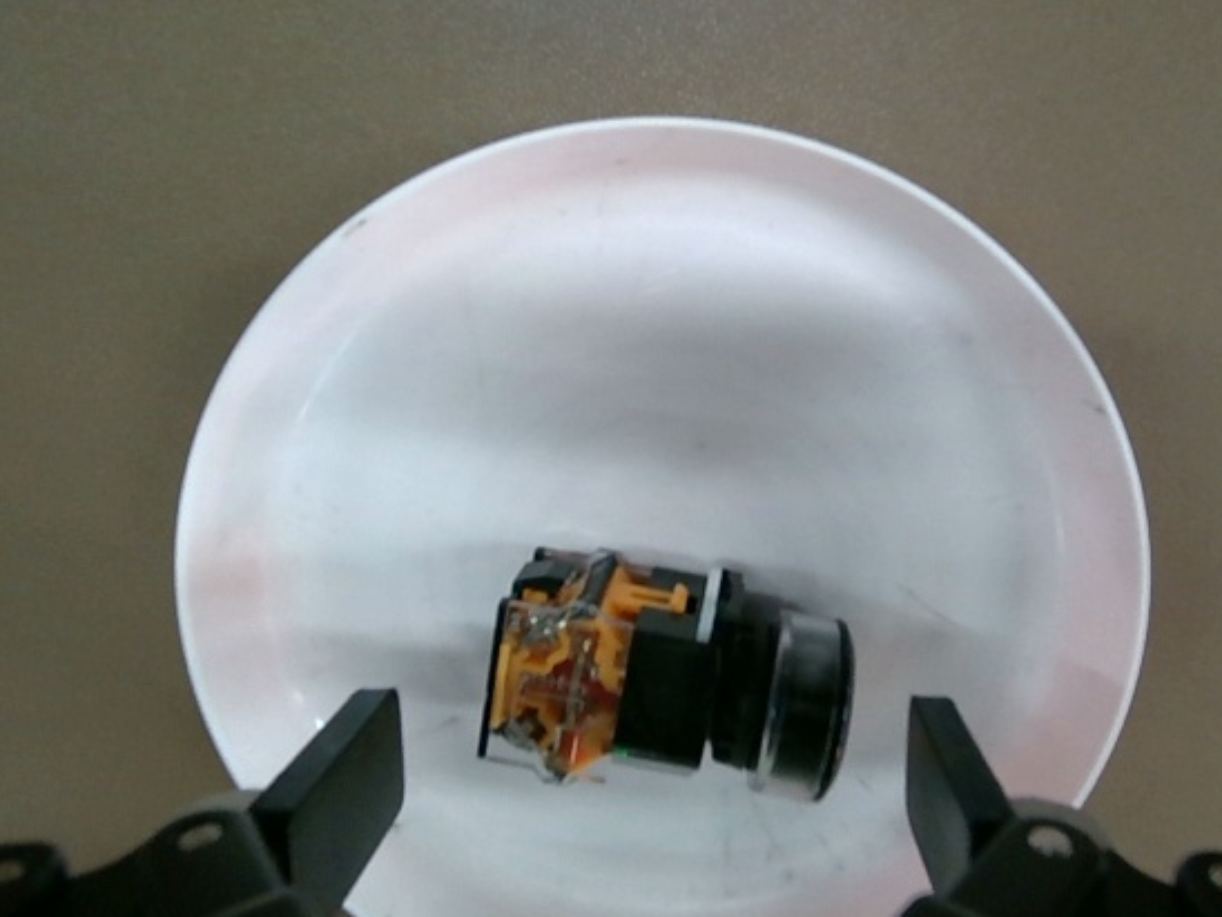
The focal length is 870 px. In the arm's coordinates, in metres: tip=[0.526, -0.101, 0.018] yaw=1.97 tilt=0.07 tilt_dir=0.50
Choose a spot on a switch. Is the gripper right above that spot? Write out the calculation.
Switch: pixel (665, 668)
Where the gripper would land: (662, 717)
Offset right in the image ≈ 0.000 m
Offset up in the image ≈ 0.014 m
Image right, in the arm's axes = (cos(yaw), sin(yaw)) = (cos(1.97), sin(1.97)) = (-0.389, 0.921)
Image up, in the arm's axes = (-sin(yaw), cos(yaw)) = (-0.921, -0.389)
Move = offset right × image right + offset up × image up = 0.000 × (-0.389, 0.921) + 0.014 × (-0.921, -0.389) = (-0.013, -0.005) m
Goal = tip + move = (0.526, -0.101) + (-0.013, -0.005) = (0.513, -0.106) m
Distance to move = √((-0.013)² + (-0.005)²) = 0.014 m
Lined up (within 0.02 m)? 0.014 < 0.02, so yes
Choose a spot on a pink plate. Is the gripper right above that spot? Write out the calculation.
Pink plate: pixel (402, 400)
Where the gripper would land: (662, 717)
Offset right in the image ≈ -0.050 m
Offset up in the image ≈ 0.059 m
Image right, in the arm's axes = (cos(yaw), sin(yaw)) = (cos(1.97), sin(1.97)) = (-0.389, 0.921)
Image up, in the arm's axes = (-sin(yaw), cos(yaw)) = (-0.921, -0.389)
Move = offset right × image right + offset up × image up = -0.050 × (-0.389, 0.921) + 0.059 × (-0.921, -0.389) = (-0.035, -0.069) m
Goal = tip + move = (0.526, -0.101) + (-0.035, -0.069) = (0.491, -0.170) m
Distance to move = √((-0.035)² + (-0.069)²) = 0.077 m
Lined up (within 0.02 m)? 0.077 ≥ 0.02, so no
